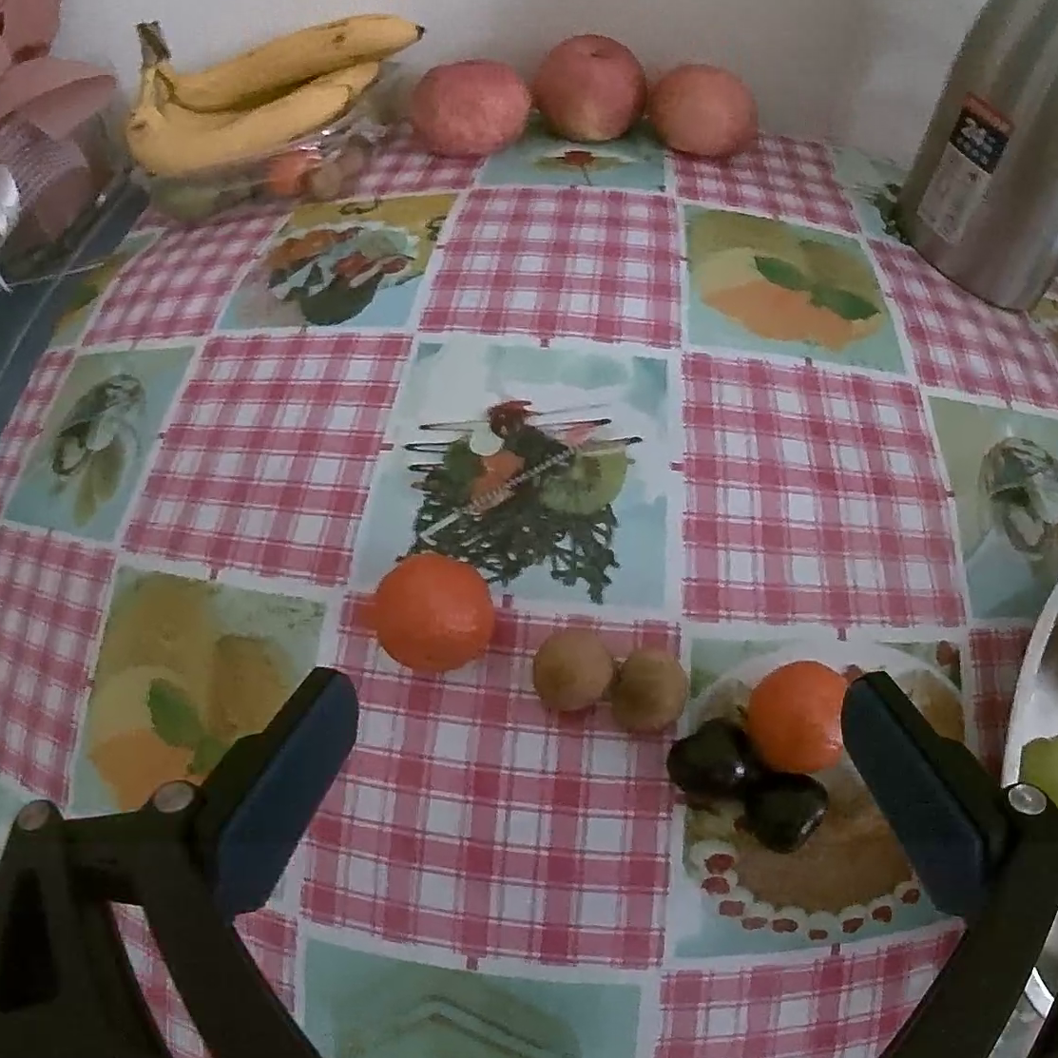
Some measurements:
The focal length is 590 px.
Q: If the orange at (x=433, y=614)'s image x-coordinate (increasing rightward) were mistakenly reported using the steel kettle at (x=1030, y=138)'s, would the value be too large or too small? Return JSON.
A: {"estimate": "too large"}
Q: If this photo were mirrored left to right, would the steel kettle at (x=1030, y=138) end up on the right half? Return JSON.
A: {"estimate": "no"}
